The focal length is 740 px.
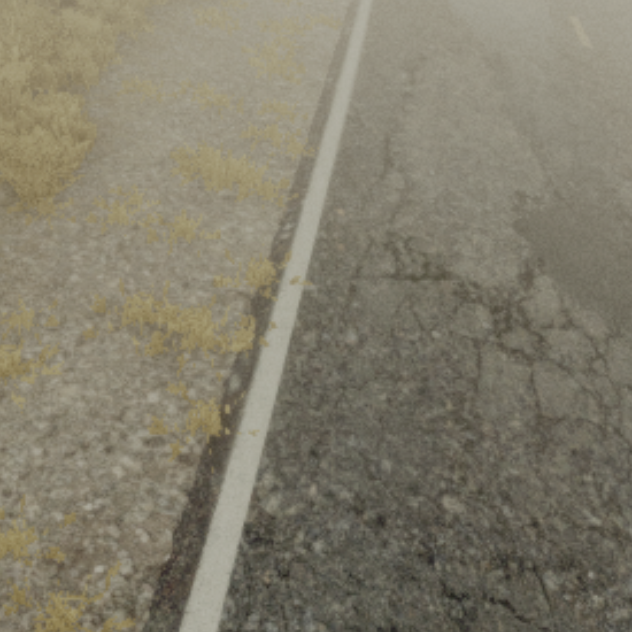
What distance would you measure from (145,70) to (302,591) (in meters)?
6.03

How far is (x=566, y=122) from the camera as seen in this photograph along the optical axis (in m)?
8.62

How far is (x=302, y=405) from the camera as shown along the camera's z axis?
4.76 metres

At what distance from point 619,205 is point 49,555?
6024 mm

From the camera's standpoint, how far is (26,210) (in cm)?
585

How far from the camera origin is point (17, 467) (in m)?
4.30

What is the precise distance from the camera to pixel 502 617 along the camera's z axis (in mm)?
3956

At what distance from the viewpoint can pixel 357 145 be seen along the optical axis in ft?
24.0

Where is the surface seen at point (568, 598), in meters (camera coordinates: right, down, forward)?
(1.35, 1.45, 4.08)

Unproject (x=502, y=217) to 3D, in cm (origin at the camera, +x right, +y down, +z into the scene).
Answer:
(176, -95, 674)

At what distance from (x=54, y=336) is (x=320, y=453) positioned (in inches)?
75.8

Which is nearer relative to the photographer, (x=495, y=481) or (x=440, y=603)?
(x=440, y=603)

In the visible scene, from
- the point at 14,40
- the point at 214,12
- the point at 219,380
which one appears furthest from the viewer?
the point at 214,12

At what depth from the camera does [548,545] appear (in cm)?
429

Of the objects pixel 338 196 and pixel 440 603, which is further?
pixel 338 196

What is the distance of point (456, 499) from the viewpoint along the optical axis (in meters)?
4.41

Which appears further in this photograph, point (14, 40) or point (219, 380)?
point (14, 40)

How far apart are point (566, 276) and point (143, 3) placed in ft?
19.9

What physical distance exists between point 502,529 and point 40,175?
4095mm

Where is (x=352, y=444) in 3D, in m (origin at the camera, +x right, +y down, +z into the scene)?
(0.24, 0.74, 4.59)

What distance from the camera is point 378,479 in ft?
14.6

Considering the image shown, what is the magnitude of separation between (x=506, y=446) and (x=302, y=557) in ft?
4.96

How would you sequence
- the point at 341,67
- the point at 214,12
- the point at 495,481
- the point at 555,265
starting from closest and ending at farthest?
the point at 495,481 < the point at 555,265 < the point at 341,67 < the point at 214,12
